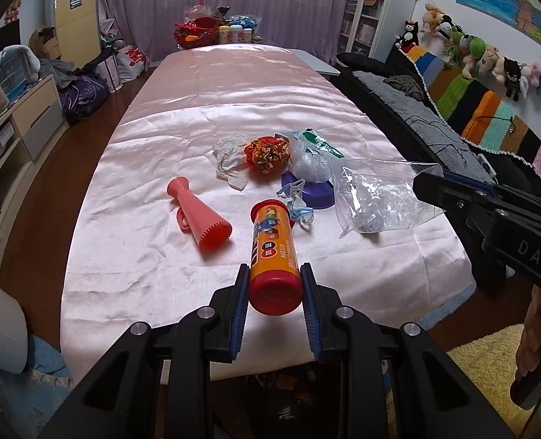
Q: What is the distance between the camera and the spot at 396,56 in millimeters? Format: JSON
A: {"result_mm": 1288}
Q: Please identify which of the spot at 372,192 and the spot at 114,205 is nearest the camera. Format: JSON
A: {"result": "spot at 372,192"}
Q: What depth would a depth sensor at the camera report for the spot at 153,141 in millimeters? Format: JSON
A: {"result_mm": 314}
